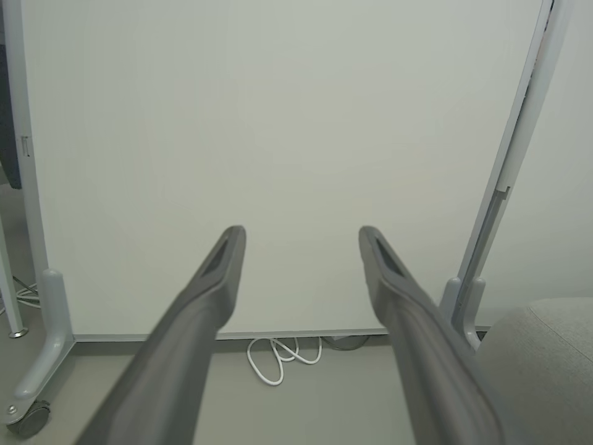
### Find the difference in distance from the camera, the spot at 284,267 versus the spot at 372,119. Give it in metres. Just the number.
0.101

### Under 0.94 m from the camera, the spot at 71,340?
yes

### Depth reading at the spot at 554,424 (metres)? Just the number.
0.415

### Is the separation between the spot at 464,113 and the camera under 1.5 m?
yes

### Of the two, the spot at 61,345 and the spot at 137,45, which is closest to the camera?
spot at 137,45

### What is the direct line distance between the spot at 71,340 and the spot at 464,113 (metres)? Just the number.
1.011

